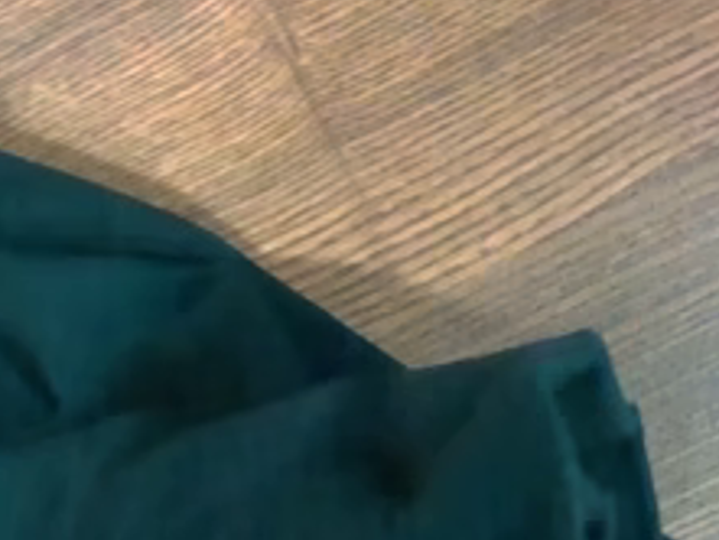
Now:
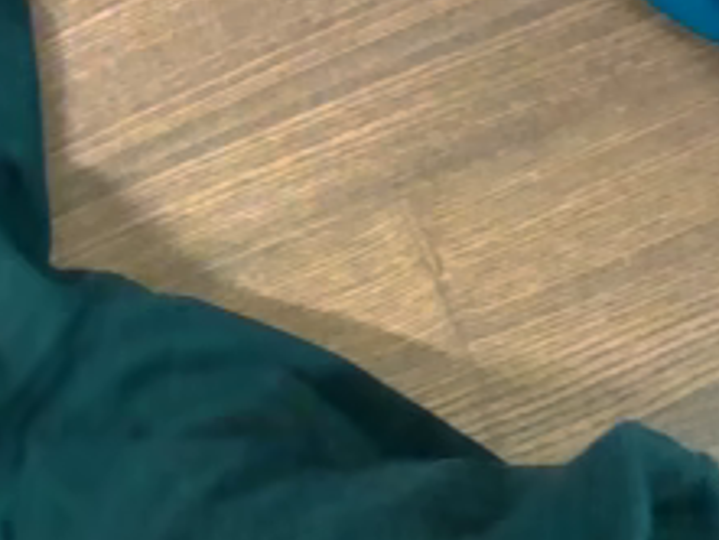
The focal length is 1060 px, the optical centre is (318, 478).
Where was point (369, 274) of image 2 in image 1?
[204, 67]
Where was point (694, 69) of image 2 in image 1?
out of view
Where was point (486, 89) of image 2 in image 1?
out of view
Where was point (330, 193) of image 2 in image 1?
out of view
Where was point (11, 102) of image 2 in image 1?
out of view
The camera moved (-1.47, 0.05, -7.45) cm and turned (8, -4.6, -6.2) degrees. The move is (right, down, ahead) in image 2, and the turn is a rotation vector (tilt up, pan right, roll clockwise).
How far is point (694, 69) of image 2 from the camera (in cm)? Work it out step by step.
Same point in image 1: out of view, so can't triangulate
Estimated depth ≈ 35.2 cm
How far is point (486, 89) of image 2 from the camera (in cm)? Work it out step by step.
Same point in image 1: out of view, so can't triangulate
Estimated depth ≈ 36.2 cm
